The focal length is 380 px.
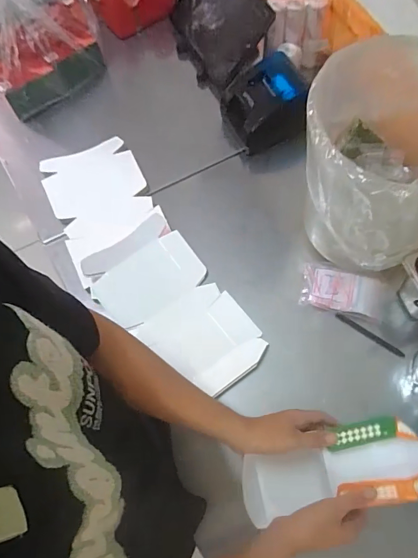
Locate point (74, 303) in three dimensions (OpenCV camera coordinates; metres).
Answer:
(-0.127, 0.032, 0.400)

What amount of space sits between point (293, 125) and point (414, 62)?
234mm

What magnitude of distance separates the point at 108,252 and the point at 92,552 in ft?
1.695

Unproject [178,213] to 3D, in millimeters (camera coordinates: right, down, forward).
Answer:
(-52, -115, 836)

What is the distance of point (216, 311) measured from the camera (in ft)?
2.245

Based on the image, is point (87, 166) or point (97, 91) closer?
point (87, 166)

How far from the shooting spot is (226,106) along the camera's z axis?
85.8 centimetres

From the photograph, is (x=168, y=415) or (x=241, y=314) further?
(x=241, y=314)

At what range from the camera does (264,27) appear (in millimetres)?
874

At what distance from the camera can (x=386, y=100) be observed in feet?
2.123

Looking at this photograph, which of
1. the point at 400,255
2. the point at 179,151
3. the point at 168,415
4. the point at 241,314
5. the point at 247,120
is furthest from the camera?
the point at 179,151

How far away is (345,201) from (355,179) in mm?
40

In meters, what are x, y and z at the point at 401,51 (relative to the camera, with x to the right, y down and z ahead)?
(0.276, -0.305, 0.591)

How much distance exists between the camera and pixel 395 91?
63.4cm

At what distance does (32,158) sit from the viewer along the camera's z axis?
893 millimetres

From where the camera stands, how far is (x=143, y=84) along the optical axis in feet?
3.178

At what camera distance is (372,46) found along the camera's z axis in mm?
595

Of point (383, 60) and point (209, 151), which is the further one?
point (209, 151)

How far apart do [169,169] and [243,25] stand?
33.8cm

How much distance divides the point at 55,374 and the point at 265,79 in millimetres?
708

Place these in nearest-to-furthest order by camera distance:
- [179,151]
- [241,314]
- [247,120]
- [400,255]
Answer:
[400,255] < [241,314] < [247,120] < [179,151]

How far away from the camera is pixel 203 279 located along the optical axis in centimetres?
71.6

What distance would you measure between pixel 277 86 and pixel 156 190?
0.302 metres
